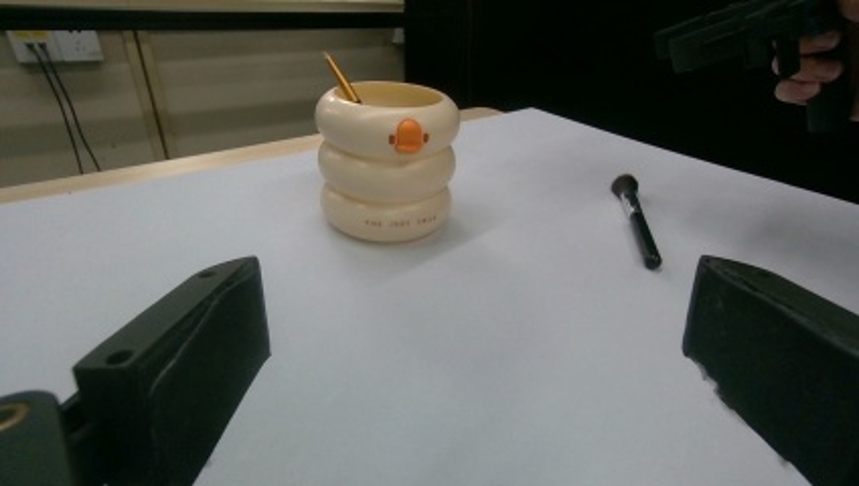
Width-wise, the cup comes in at 9.7 cm.
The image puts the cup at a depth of 27.5 cm.
